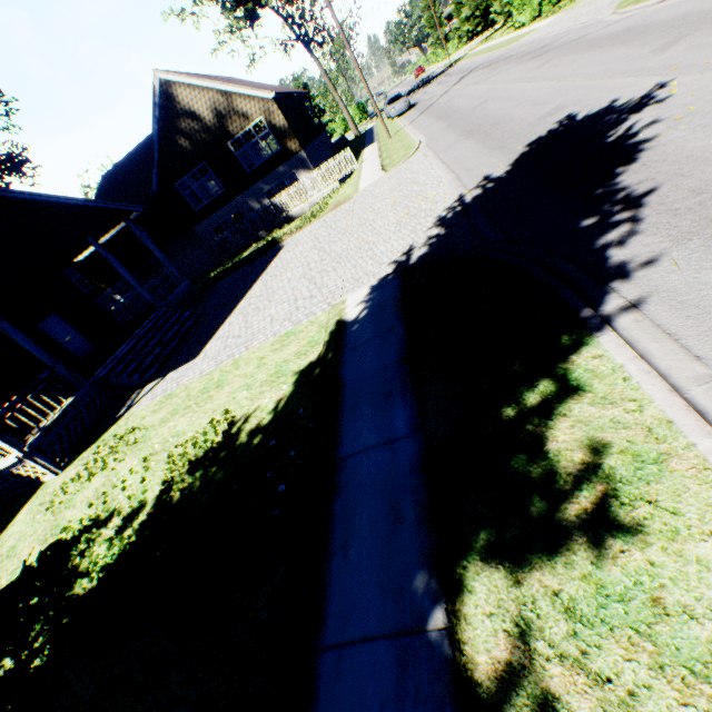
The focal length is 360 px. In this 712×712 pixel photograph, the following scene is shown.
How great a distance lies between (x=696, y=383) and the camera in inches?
113

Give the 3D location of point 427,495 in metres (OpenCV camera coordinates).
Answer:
(0.66, 1.28, 3.27)

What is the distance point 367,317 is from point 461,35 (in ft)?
264

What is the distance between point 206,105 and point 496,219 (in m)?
23.6

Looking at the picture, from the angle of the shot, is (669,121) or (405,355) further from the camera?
(669,121)

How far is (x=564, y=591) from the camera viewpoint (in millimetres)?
2266

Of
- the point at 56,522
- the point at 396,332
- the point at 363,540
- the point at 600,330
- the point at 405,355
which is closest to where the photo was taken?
the point at 363,540

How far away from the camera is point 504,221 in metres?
6.55

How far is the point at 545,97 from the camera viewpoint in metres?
11.3

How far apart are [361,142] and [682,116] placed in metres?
33.8

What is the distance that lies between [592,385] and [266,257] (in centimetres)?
1560

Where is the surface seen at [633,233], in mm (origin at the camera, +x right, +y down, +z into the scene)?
(3533, -1565, 4531)

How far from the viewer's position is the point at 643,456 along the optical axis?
2576 millimetres

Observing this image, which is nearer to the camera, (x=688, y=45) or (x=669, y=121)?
(x=669, y=121)

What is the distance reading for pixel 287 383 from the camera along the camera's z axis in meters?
6.52

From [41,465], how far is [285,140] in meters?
22.3

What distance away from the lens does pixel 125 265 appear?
3241 cm

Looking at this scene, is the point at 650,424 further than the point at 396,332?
No

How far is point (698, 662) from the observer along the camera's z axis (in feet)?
5.89

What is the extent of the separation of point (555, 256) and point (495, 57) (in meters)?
30.9

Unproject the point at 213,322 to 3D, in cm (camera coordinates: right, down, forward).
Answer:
(-520, -123, 1294)

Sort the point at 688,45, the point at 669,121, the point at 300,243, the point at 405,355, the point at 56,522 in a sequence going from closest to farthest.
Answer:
the point at 405,355 → the point at 669,121 → the point at 56,522 → the point at 688,45 → the point at 300,243

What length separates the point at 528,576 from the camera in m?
2.42
